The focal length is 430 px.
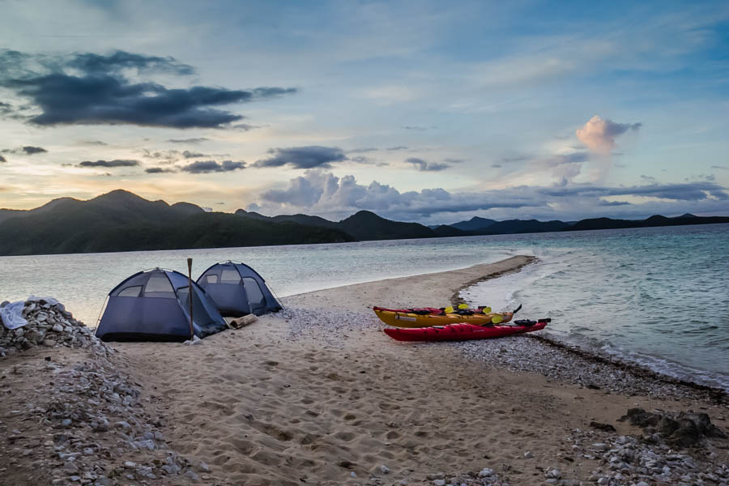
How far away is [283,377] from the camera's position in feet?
31.3

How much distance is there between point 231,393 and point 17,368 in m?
3.35

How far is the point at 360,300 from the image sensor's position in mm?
23062

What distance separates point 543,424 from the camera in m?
7.64

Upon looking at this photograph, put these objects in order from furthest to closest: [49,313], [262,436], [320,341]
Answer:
1. [320,341]
2. [49,313]
3. [262,436]

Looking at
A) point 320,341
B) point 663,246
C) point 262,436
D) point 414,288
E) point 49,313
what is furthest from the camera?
point 663,246

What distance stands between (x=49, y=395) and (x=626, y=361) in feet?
43.5

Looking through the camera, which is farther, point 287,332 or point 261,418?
point 287,332

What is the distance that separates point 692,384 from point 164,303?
1401 cm

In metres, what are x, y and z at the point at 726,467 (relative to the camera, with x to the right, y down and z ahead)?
(4.99, 3.10, 5.91)

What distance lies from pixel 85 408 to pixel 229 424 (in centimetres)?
201

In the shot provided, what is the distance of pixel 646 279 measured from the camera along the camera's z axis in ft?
94.7

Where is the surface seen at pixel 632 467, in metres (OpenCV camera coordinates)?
(3.65, 3.07, 5.85)

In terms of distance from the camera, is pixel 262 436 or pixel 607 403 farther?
pixel 607 403

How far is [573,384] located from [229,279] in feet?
43.4

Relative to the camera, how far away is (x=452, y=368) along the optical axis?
11320 mm

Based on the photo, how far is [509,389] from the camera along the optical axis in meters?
9.68

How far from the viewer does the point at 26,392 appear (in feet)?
19.4

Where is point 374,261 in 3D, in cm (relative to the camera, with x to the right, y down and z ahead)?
(150, 269, 6328)

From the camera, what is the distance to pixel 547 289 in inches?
1065

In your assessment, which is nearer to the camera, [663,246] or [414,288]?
[414,288]

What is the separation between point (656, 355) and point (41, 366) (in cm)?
1479

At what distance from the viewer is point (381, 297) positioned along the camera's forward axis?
24359 mm
